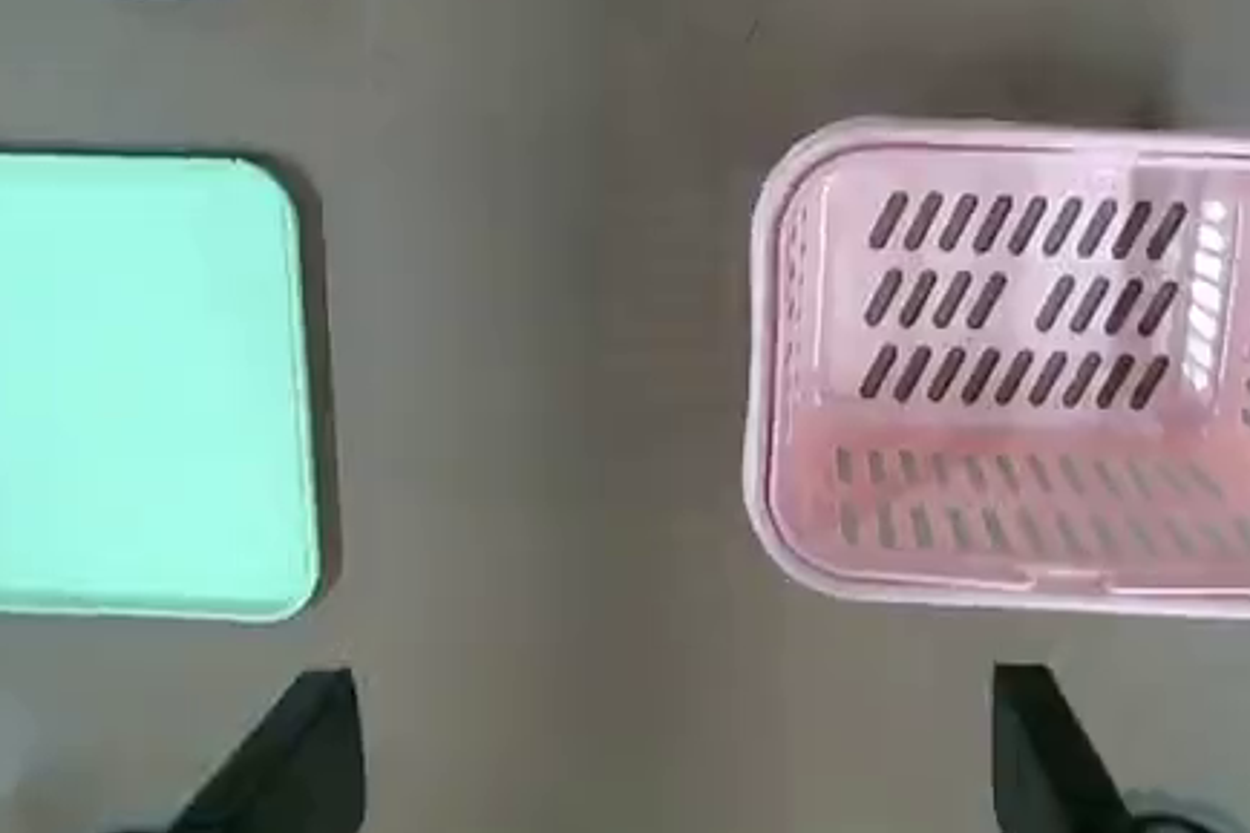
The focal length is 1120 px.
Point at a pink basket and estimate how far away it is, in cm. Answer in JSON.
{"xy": [1078, 373], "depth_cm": 59.6}
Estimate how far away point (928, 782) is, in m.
0.65
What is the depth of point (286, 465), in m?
0.63
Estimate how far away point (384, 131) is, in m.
0.59
